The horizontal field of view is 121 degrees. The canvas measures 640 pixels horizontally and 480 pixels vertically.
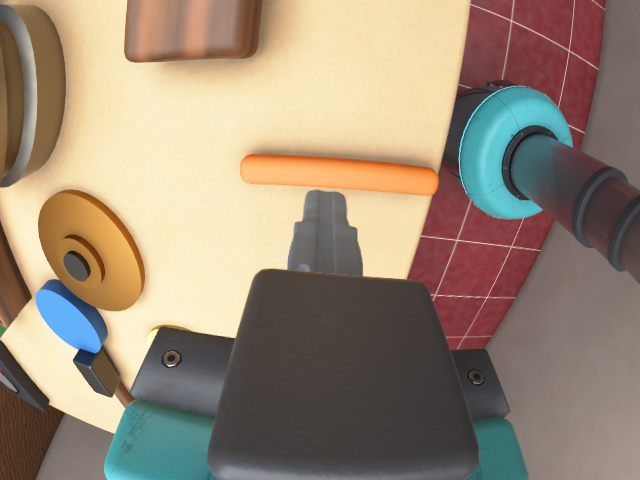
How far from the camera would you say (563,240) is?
40.87 inches

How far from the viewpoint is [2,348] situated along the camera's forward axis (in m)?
0.497

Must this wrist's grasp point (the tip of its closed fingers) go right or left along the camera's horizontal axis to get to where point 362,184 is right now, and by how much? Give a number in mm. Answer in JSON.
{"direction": "right", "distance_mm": 34}

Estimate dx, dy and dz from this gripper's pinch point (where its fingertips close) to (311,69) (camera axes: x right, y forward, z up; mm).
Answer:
(-10, 59, 124)

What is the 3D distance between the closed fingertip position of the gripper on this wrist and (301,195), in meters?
0.124

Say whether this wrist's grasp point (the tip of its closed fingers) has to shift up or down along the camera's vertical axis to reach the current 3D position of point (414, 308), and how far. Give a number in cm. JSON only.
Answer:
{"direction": "down", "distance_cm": 3.1}

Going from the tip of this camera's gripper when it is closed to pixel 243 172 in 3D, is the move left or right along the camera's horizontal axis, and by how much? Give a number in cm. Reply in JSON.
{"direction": "left", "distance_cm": 6.8}

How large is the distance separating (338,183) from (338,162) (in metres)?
0.018

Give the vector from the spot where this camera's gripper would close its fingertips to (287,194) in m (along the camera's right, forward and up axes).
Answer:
(-0.034, 0.119, 0.024)

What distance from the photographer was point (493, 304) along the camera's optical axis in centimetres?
136.5

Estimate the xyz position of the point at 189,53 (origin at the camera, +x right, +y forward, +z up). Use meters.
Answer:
(-0.091, 0.170, 0.130)

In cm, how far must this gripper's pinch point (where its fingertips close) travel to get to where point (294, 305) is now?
12.7

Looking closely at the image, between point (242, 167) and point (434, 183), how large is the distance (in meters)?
0.169

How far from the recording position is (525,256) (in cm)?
121.1

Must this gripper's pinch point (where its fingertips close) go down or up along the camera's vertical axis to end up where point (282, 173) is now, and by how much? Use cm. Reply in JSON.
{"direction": "up", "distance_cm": 3.6}

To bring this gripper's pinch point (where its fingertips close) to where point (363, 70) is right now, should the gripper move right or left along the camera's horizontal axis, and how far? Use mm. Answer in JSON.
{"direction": "right", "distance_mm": 34}

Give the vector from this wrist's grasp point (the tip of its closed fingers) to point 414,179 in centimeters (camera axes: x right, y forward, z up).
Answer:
(8.0, 8.3, 3.3)

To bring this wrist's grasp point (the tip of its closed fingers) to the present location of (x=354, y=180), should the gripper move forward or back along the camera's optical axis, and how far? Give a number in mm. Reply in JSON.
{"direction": "forward", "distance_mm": 84}

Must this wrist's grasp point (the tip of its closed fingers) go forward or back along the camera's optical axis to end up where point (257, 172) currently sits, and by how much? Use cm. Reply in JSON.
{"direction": "forward", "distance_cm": 8.1}

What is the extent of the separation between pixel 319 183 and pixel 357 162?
0.123ft
